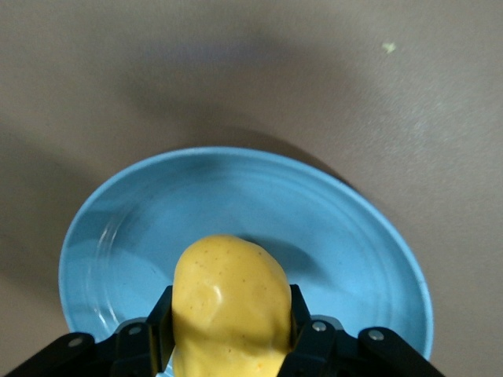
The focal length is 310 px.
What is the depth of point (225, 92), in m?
0.15
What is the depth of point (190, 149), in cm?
14.0
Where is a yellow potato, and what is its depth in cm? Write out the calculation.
Pixel: (231, 301)
Edges: (172, 305), (290, 305)
Size in the image = 290 - 172 = 118 px
Real size ≈ 5.2 cm
Depth = focal length · real size / size in the image = 310 · 5.2 / 118 = 13.7 cm
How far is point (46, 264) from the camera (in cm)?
20.1
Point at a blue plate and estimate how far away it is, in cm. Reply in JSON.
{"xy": [355, 270], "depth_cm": 15.6}
